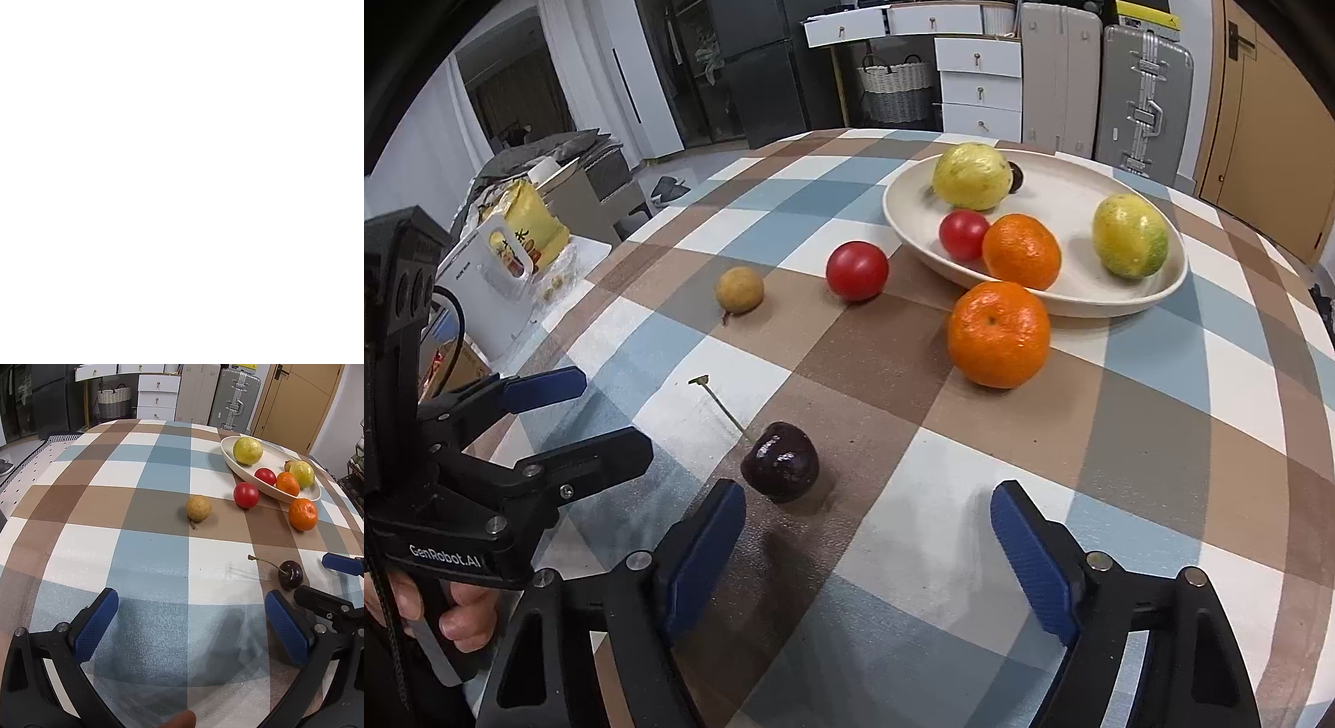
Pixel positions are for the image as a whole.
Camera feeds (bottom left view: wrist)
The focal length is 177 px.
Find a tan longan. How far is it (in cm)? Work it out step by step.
Pixel: (198, 508)
Opposite edges: (195, 522), (201, 495)
Size in the image = √((201 − 195)² + (522 − 495)²) = 28 px
Real size ≈ 2.6 cm
Distance = focal length × real size ÷ size in the image = 177 × 2.6 ÷ 28 = 16.4 cm
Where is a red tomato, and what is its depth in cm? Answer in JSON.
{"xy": [246, 495], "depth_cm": 18.7}
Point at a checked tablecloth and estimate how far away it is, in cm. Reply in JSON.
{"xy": [150, 479], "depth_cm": 21.1}
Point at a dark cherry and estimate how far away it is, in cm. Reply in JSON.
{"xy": [290, 574], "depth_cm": 13.6}
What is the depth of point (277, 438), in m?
1.766
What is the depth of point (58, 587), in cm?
11.1
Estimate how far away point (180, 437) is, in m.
0.312
